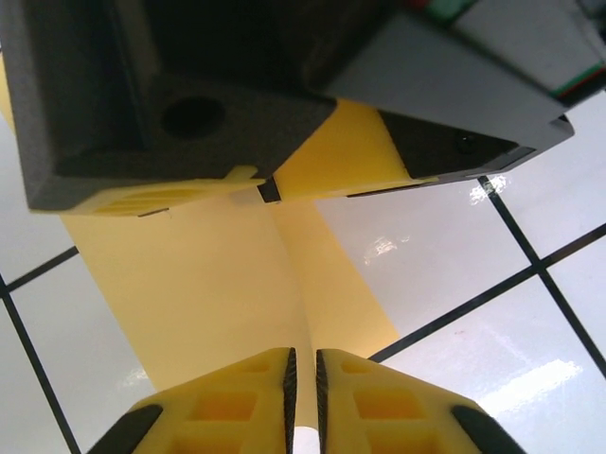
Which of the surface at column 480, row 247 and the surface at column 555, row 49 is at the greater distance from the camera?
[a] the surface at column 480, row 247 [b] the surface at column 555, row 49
[a] the surface at column 480, row 247
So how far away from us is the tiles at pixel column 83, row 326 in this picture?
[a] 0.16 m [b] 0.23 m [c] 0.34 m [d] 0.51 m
[a] 0.16 m
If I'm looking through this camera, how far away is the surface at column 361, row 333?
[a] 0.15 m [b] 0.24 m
[a] 0.15 m
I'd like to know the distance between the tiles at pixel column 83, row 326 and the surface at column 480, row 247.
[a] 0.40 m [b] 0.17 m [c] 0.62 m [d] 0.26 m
[b] 0.17 m
